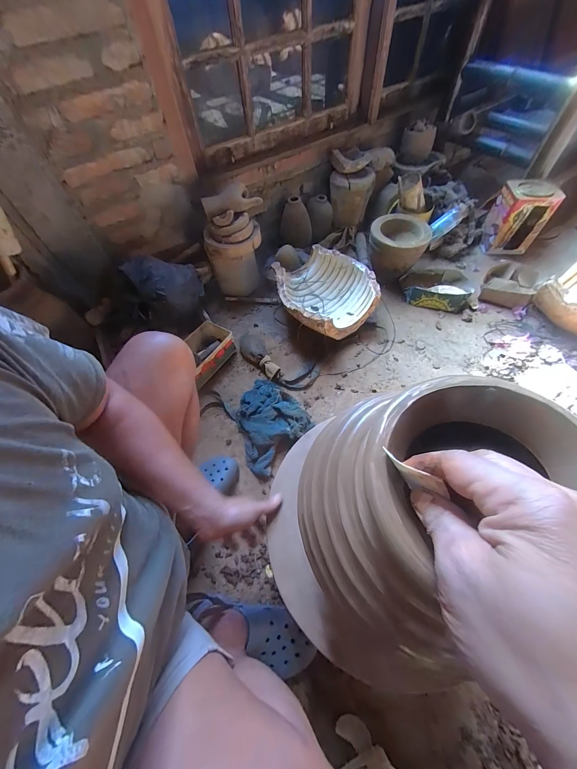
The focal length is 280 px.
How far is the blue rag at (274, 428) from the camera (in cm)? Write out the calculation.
Edges: (300, 403), (247, 465)
Physical size ~ 25.1 cm
Size in pixels = sqrt((300 - 247)**2 + (465 - 403)**2) = 82 px
Distance from the camera = focal length * physical size / size in pixels = 280 * 25.1 / 82 = 85.7 cm
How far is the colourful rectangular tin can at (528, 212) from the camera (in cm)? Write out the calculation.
Edges: (543, 180), (487, 254)
Physical size ~ 37.8 cm
Size in pixels = sqrt((543 - 487)**2 + (254 - 180)**2) = 93 px
Distance from the camera = focal length * physical size / size in pixels = 280 * 37.8 / 93 = 113.8 cm
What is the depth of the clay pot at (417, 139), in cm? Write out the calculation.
Edges: (418, 120), (417, 164)
Physical size ~ 19.8 cm
Size in pixels = sqrt((418 - 417)**2 + (164 - 120)**2) = 44 px
Distance from the camera = focal length * physical size / size in pixels = 280 * 19.8 / 44 = 126.0 cm
